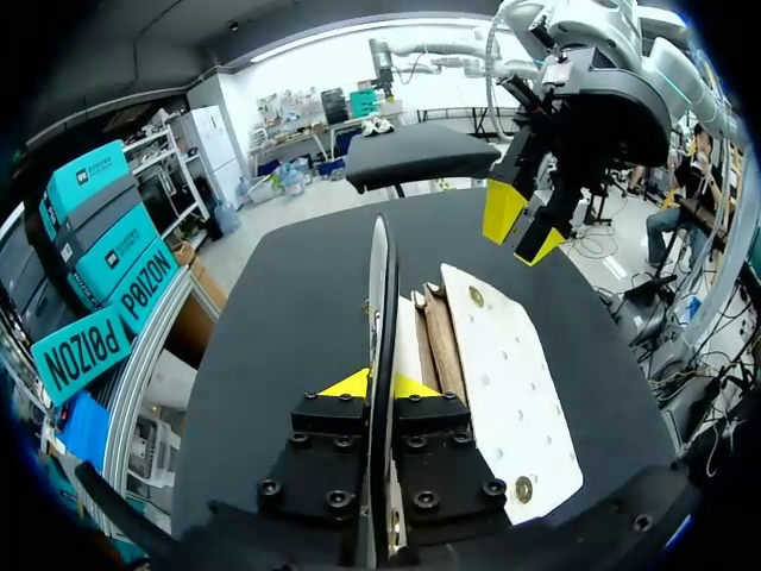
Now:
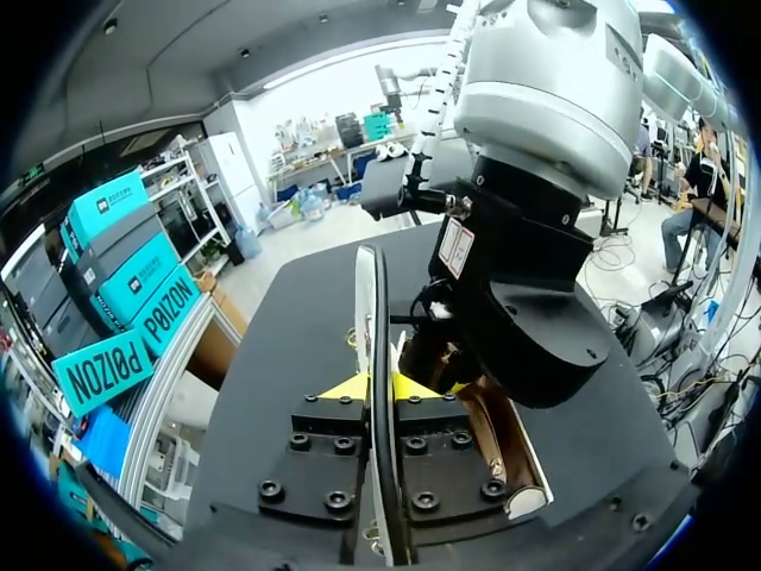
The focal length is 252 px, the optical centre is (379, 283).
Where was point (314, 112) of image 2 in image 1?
[300, 86]
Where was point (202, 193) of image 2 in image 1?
[182, 167]
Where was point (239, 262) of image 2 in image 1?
[218, 237]
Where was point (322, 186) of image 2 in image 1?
[304, 161]
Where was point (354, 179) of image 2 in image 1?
[337, 154]
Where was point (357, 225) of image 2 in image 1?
[338, 200]
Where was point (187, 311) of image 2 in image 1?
[165, 285]
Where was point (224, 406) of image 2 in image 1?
[203, 384]
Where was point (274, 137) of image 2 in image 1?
[257, 111]
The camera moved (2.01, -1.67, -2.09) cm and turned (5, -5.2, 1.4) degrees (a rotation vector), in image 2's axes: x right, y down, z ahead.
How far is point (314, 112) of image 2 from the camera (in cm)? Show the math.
In image 1: (300, 86)
Lens distortion: too large to triangulate
Estimated depth ~ 368.6 cm
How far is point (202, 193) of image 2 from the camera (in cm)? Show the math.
In image 1: (182, 167)
Lens distortion: too large to triangulate
Estimated depth ~ 272.2 cm
